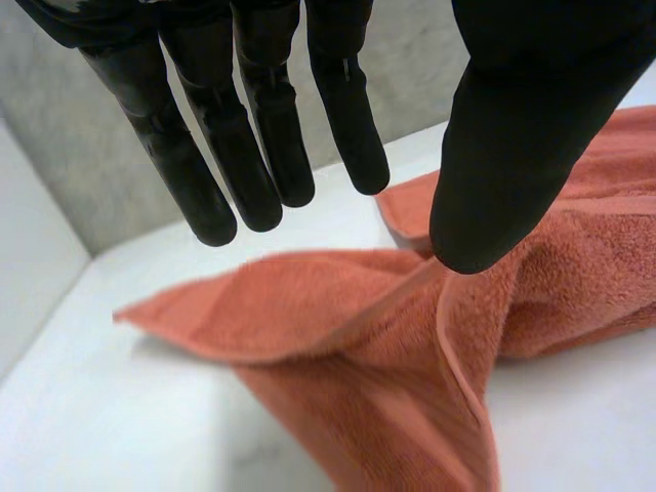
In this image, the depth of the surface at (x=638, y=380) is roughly 201 millimeters.
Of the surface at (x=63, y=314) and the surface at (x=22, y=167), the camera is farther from the surface at (x=22, y=167).
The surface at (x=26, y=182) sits 600 millimeters from the camera.
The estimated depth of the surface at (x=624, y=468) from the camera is 169 millimeters.
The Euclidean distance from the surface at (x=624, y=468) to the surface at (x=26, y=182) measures 749 millimeters.
